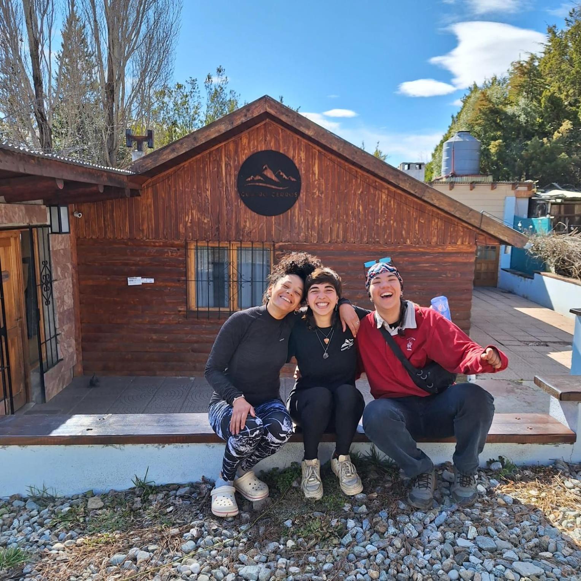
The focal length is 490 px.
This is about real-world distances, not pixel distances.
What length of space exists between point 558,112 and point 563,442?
2447 cm

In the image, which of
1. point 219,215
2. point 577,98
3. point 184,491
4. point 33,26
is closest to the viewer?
point 184,491

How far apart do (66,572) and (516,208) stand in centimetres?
1689

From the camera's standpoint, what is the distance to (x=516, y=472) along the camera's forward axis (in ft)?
10.4

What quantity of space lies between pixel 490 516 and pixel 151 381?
223 inches

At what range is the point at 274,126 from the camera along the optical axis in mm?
7133

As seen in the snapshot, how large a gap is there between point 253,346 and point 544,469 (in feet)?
6.77

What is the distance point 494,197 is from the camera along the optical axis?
1628cm

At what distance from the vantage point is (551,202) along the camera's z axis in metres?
15.7

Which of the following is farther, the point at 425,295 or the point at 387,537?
the point at 425,295

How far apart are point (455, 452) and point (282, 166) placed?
5.24 meters

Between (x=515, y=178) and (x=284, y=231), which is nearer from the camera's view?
(x=284, y=231)

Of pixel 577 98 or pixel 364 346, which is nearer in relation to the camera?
pixel 364 346

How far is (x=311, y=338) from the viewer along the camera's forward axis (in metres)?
3.07

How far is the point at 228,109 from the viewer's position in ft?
76.6

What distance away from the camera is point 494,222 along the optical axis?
699 cm

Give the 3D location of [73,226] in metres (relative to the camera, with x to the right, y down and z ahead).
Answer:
(-3.21, -0.95, 7.27)

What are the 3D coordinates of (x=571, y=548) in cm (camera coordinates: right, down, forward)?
(141, 130, 247)

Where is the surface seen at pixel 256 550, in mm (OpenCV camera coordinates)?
(-176, 1346, 2549)

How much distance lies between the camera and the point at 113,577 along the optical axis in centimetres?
237

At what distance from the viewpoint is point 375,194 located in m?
7.27

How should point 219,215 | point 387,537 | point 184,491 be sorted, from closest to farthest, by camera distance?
point 387,537 < point 184,491 < point 219,215

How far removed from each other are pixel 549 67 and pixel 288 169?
77.0ft
